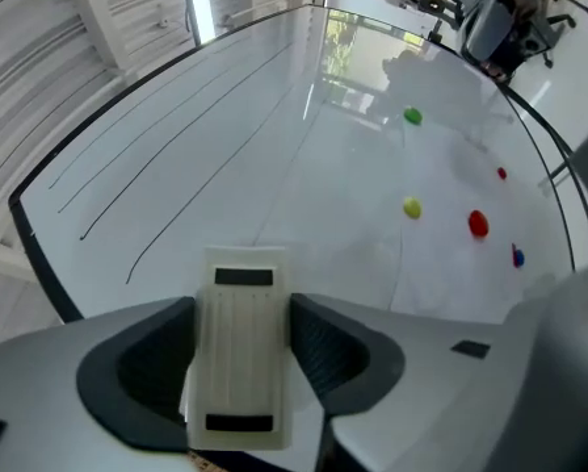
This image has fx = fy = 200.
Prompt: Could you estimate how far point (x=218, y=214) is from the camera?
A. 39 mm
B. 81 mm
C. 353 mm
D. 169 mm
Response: D

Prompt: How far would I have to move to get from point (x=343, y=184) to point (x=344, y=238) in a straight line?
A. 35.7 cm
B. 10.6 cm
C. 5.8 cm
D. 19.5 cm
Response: C

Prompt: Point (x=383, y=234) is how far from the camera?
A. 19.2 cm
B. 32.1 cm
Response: A

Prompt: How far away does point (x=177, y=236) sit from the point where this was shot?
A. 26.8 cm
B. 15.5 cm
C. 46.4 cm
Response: B

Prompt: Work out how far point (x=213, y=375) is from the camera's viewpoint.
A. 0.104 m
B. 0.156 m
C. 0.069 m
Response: A

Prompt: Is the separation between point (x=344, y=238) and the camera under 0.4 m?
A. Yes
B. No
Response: A

